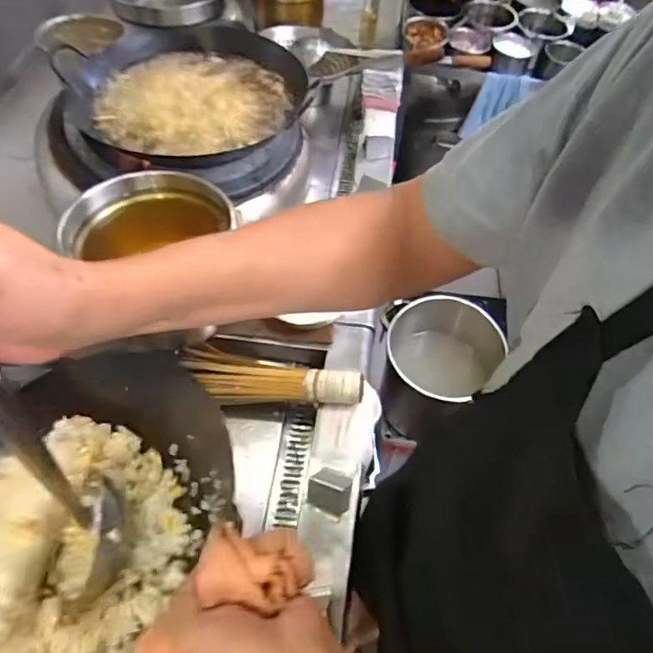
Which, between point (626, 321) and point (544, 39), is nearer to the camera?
point (626, 321)

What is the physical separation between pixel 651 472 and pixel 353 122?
1.181 metres

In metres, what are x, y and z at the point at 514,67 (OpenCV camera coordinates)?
(0.483, -0.667, 1.253)

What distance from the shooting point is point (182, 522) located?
22.39 inches

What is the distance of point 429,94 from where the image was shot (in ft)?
5.027

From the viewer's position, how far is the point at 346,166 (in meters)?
1.162

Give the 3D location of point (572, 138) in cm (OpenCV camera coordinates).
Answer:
(13.1, -10.0, 25.6)

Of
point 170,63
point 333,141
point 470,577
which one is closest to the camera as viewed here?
point 470,577

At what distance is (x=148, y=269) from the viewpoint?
11.91 inches

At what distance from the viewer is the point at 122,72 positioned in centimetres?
102.9

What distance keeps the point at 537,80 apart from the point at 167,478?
1.258 m

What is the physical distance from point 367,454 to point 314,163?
0.686 m

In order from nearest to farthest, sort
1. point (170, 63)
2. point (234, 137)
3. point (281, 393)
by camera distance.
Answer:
point (281, 393), point (234, 137), point (170, 63)

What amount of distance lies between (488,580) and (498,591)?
0.034 feet

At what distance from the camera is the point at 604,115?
24.0 centimetres

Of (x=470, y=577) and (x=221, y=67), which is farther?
(x=221, y=67)

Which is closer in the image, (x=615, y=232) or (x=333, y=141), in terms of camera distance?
(x=615, y=232)

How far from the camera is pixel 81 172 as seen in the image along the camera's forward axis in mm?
977

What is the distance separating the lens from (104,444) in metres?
0.656

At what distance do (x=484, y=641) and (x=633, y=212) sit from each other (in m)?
0.314

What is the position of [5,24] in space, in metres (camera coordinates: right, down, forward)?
(-0.714, -0.680, 1.200)

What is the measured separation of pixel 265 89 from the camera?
103.5 centimetres

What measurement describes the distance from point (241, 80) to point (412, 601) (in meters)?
0.981
